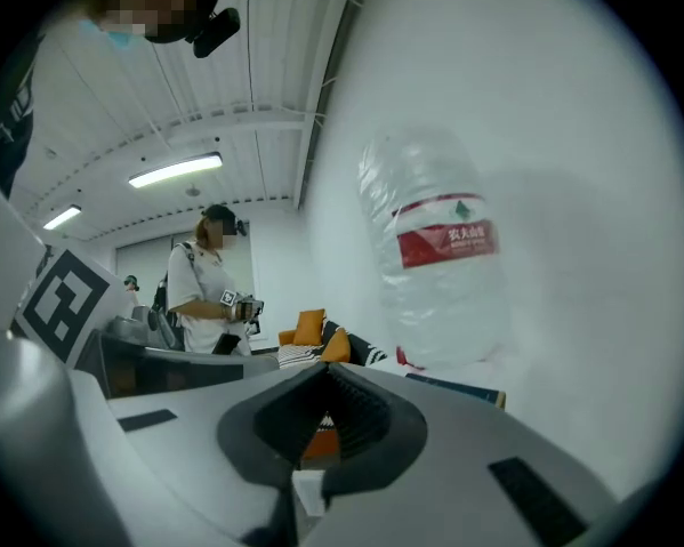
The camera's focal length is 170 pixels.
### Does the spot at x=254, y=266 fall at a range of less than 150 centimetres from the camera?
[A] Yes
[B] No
B

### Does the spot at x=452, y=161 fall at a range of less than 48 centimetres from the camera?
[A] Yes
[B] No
A

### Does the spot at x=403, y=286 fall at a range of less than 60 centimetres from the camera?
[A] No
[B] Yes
B

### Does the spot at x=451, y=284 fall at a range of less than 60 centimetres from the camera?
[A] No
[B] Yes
B

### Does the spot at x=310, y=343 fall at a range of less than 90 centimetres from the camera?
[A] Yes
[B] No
B

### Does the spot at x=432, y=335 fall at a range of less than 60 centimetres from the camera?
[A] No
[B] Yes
B

